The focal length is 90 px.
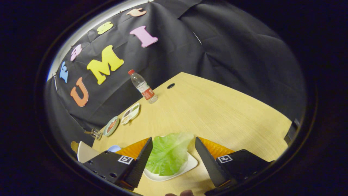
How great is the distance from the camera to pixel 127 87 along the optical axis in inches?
27.83

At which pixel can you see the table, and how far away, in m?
(217, 113), 0.208 m

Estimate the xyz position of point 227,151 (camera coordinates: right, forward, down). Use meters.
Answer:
(0.064, 0.077, 0.076)

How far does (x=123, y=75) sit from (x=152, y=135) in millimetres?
677

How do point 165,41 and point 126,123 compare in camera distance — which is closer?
point 126,123

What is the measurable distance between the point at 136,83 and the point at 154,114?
201mm

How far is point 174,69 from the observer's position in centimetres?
78.4

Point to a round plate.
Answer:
(110, 126)

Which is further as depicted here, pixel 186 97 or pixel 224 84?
pixel 224 84

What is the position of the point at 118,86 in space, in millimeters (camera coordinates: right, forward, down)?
(-539, 672, -140)

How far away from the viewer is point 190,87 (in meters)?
0.395

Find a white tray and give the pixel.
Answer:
[190, 165]

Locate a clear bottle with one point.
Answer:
(142,86)

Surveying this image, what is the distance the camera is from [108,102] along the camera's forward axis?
67.8 cm

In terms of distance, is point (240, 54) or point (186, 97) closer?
point (186, 97)

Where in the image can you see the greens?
(169, 153)

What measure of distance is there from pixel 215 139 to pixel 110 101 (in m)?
0.913

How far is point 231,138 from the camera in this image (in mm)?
134

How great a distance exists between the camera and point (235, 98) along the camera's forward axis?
0.212m

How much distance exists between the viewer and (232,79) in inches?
26.46

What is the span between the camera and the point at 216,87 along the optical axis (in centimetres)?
30.0

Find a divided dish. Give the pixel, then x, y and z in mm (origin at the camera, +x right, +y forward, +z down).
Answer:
(130,113), at (-288, 490, 101)

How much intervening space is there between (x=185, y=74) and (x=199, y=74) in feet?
1.151
